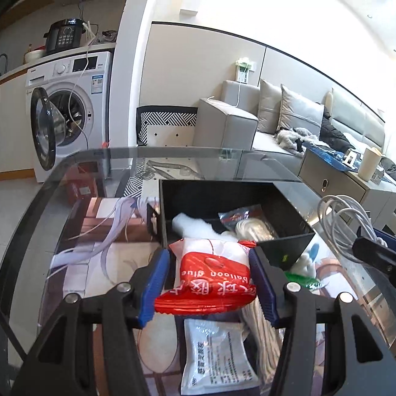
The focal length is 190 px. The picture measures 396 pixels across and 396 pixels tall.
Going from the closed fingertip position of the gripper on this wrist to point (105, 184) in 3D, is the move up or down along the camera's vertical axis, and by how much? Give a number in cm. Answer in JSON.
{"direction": "up", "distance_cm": 6.6}

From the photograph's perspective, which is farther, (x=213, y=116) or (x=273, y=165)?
(x=213, y=116)

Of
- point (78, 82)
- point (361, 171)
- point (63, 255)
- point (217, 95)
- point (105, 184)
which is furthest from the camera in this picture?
point (217, 95)

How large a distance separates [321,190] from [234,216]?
2.323 feet

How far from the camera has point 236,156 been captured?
0.611 meters

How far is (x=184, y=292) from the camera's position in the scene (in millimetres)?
90

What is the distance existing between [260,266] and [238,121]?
91.4 cm

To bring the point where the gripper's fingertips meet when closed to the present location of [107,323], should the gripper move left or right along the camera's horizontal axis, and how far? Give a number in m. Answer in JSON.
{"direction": "left", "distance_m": 0.043}

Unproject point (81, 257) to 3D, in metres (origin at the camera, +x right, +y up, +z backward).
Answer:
(-0.157, -0.077, -0.204)

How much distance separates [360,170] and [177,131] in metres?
1.450

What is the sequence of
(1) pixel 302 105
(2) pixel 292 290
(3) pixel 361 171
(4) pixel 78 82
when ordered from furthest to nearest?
(1) pixel 302 105 → (4) pixel 78 82 → (3) pixel 361 171 → (2) pixel 292 290

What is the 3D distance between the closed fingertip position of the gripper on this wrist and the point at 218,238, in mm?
117

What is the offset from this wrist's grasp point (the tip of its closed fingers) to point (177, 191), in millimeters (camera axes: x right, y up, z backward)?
(-37, 47, -127)

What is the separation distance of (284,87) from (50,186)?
61.77 inches

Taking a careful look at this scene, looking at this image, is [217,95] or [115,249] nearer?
[115,249]

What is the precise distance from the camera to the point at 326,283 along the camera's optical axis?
0.209 m

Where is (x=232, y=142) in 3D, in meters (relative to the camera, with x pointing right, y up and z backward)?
(0.180, 0.300, -0.965)

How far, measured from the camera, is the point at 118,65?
0.788m

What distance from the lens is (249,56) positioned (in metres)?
1.285

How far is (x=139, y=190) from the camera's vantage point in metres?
0.352

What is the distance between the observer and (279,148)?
1100mm

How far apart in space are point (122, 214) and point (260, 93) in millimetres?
1515

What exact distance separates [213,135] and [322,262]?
982mm

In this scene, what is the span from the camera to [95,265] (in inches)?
7.90

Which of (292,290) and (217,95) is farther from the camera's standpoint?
(217,95)

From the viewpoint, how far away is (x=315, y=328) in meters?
0.047

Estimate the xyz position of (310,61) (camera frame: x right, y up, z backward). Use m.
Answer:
(1.157, 1.464, -1.315)
